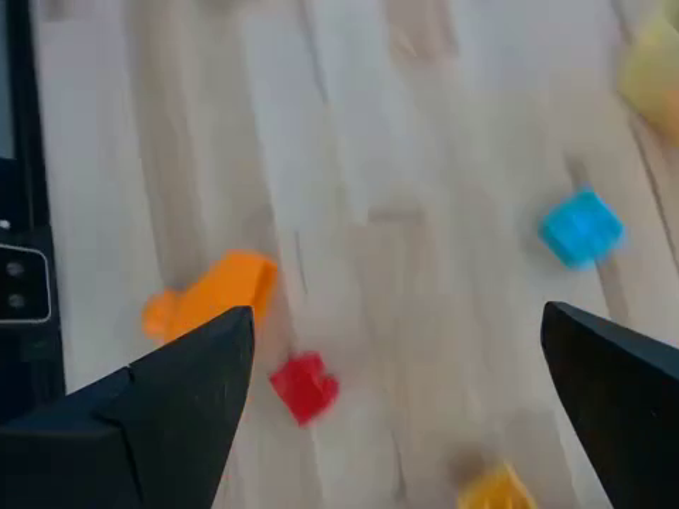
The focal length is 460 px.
What's the camera's distance to the spot at (678, 133)? Tell me briefly.

From where the picture was taken, the spot at (678, 133) is about 249 mm away.

Please compute the straight-line distance between the spot at (534, 266) and the spot at (211, 376). Tell me briefly.

Straight-line distance, the spot at (534, 266) to the spot at (211, 376): 223 mm.

Please report the distance between the lens and the spot at (77, 235). Tell me briefly.

From where the picture was taken, the spot at (77, 235) is about 298 mm away.

